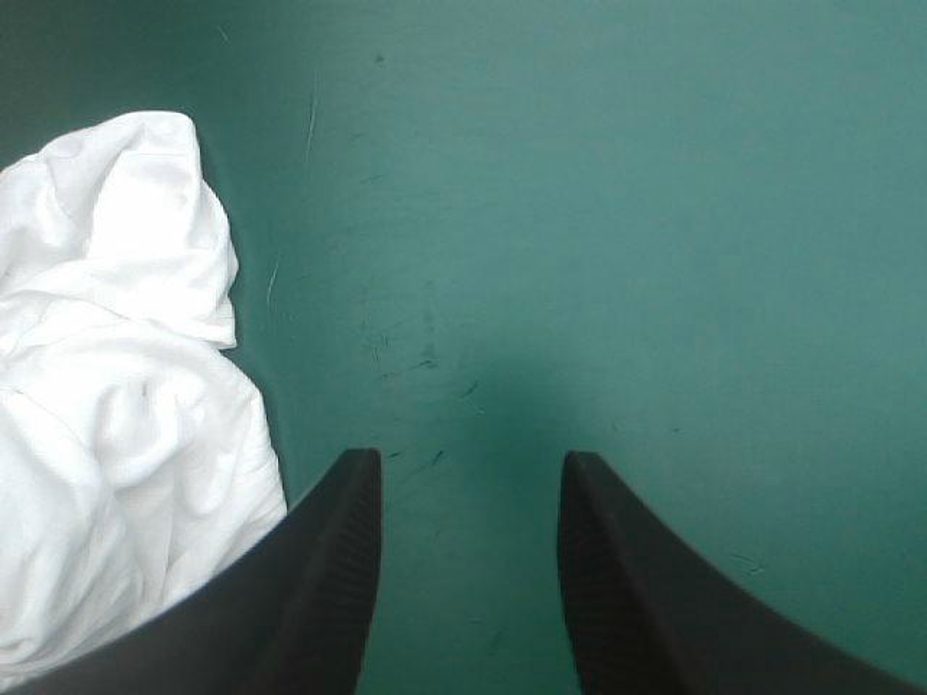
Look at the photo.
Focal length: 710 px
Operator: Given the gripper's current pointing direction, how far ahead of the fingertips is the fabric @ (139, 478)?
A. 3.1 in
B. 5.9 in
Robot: B
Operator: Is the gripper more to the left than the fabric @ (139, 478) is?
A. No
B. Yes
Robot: A
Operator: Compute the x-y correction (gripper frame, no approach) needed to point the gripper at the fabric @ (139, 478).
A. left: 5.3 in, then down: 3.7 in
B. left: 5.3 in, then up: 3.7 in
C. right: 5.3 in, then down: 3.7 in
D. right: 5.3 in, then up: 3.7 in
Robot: A
